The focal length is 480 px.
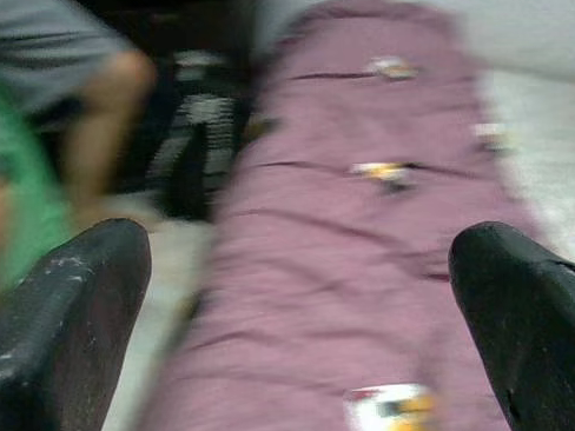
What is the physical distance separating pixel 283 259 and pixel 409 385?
211mm

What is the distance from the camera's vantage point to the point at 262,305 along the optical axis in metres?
0.53

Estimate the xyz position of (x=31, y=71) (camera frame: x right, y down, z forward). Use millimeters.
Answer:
(-461, -259, 844)

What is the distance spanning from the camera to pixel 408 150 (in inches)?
34.28

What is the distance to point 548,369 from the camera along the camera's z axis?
0.07 m

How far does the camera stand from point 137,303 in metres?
0.10

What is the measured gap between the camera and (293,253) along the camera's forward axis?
23.50 inches

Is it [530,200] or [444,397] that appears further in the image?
[530,200]

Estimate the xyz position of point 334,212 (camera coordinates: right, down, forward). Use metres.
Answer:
(0.065, -0.004, 0.688)

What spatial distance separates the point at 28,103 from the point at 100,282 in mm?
932

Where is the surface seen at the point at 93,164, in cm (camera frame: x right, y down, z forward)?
(-40.4, -10.6, 98.5)

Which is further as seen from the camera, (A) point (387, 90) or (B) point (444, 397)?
(A) point (387, 90)

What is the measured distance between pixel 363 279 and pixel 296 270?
0.08 metres

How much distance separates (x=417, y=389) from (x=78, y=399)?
0.42m

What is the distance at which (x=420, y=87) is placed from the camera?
3.610 feet

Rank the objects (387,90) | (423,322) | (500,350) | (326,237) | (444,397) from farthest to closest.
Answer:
(387,90) > (326,237) > (423,322) > (444,397) > (500,350)

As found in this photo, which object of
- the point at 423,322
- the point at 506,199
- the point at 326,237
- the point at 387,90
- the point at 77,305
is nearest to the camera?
the point at 77,305

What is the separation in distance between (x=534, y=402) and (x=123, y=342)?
70 millimetres

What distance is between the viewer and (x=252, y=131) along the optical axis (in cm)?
98.4

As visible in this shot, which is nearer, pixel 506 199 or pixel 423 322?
pixel 423 322

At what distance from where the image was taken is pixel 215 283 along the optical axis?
1.862ft

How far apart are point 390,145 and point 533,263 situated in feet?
2.69

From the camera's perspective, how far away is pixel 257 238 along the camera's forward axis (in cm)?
62.2
